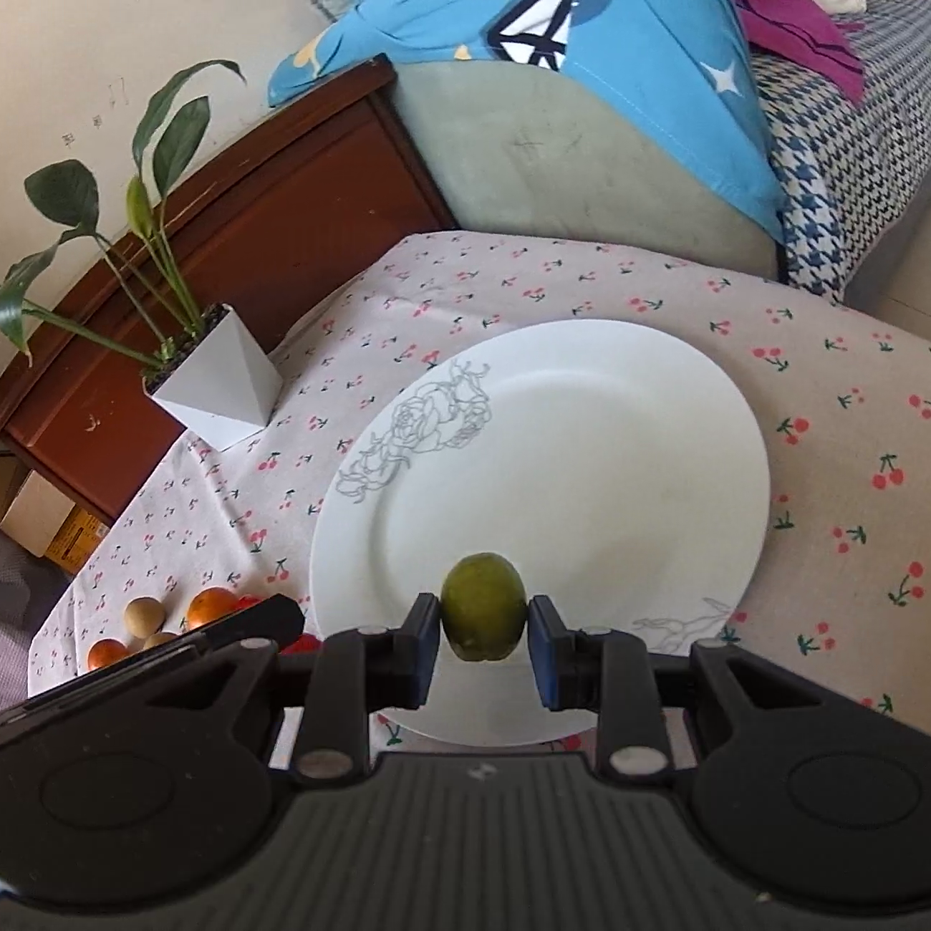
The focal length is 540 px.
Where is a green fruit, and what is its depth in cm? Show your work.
Location: (481, 596)
Edge pixels: (481, 553), (485, 659)
Span in the image = √((485 − 481)² + (659 − 553)²) = 106 px
True span ≈ 2.9 cm
Depth = focal length × true span / span in the image = 540 × 2.9 / 106 = 14.8 cm
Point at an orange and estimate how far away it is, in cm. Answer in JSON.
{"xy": [199, 609], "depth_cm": 25.1}
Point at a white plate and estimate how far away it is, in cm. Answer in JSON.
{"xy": [596, 454], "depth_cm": 22.5}
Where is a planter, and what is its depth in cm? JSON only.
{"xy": [223, 389], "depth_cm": 35.0}
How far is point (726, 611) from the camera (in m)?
0.153
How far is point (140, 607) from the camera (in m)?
0.286
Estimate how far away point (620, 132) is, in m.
0.271
